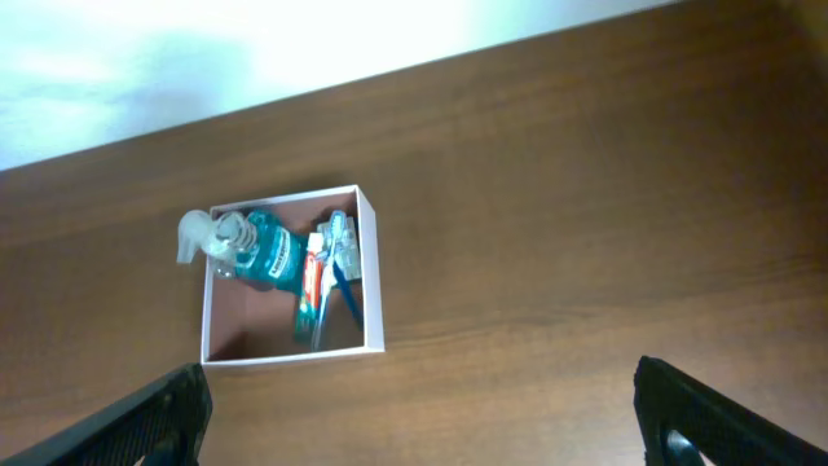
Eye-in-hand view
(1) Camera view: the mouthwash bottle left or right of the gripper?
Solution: left
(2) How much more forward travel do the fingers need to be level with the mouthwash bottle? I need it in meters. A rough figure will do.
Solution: approx. 0.33 m
